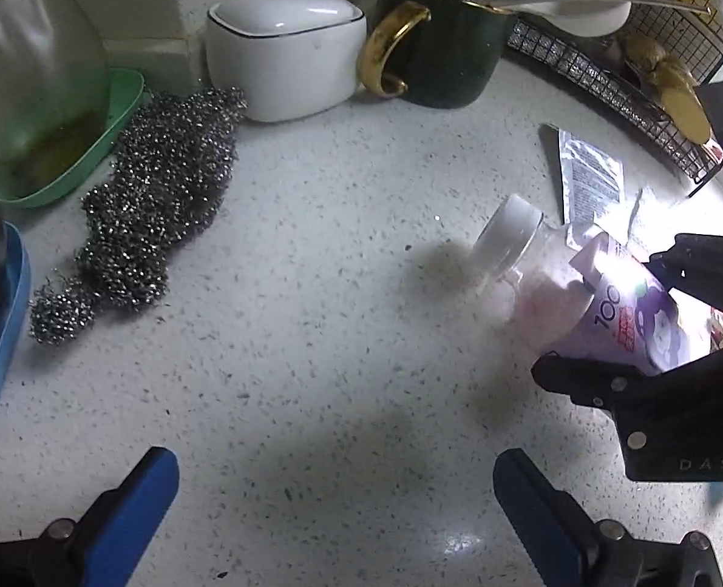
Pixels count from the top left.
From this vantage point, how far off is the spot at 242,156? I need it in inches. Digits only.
7.5
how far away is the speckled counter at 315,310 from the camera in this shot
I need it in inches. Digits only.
6.4
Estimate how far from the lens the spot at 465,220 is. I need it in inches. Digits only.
7.7
